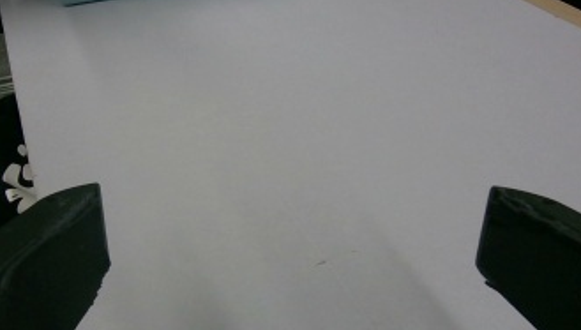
Operator: how far away is the point at 444,22 from the camera in this shot
Report lengths in millimetres. Answer in JSON.
Robot: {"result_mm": 385}
Operator: What distance is there between the point at 339,136 and the point at 158,23, in millimetres? Answer in JSON.
Robot: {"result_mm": 201}
Operator: Find out if the point at 62,2 is farther than 100 millimetres from the camera
Answer in JSON.
Robot: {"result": true}
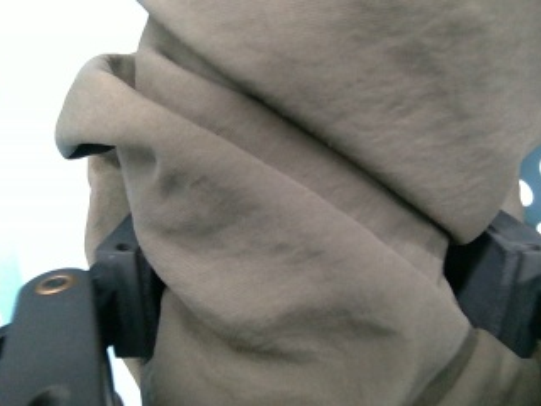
Operator: how far away is the cloth at 291,254 from the camera in this shot
Report lengths in millimetres. Answer in JSON.
Robot: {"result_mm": 63}
Operator: What distance is there between the cloth at 291,254 and the point at 36,115, in millimetres? Answer in JSON.
Robot: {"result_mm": 201}
Operator: Find out if the point at 350,351 is farther than 100 millimetres from the camera
Answer in JSON.
Robot: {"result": false}
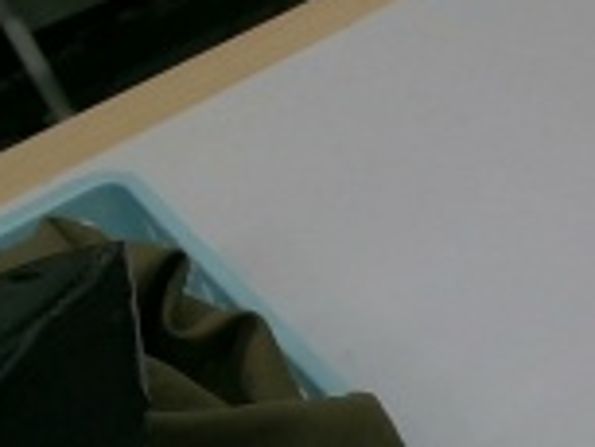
Operator: how far away is the point at 239,390 from the camera in this shot
Report lengths in millimetres. Answer in JSON.
Robot: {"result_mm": 182}
Operator: What distance is there between the point at 200,223 and the point at 386,445, in millimetres? Answer in JSON.
Robot: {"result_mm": 267}
Operator: Find out if the point at 200,223 is farther than 990 millimetres from the camera
Answer in JSON.
Robot: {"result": false}
